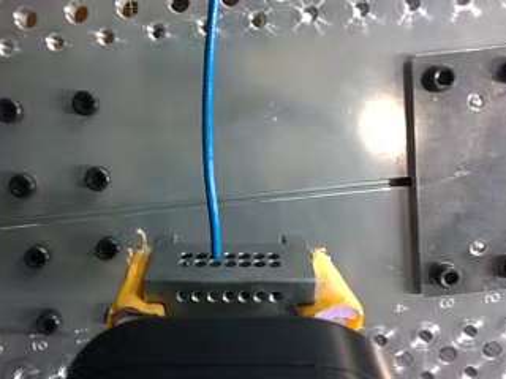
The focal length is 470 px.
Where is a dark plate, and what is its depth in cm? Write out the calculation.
Pixel: (475, 169)
Edges: (473, 49), (473, 291)
Apparent size = 291 - 49 = 242 px
Real size ≈ 9.9 cm
Distance = focal length * real size / apparent size = 470 * 9.9 / 242 = 19.2 cm
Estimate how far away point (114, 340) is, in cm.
7.8
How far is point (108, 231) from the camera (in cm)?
20.2
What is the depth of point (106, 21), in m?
0.187
